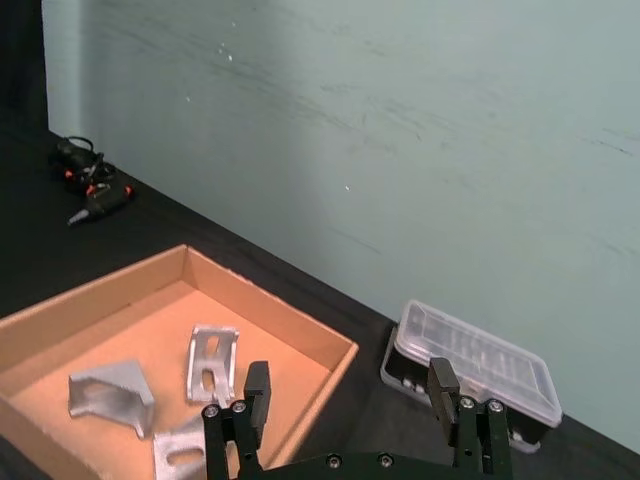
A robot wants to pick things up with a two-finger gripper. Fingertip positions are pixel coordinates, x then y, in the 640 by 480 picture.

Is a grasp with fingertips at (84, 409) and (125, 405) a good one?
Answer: No

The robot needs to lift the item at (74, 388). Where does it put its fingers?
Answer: [[50, 391], [178, 420]]

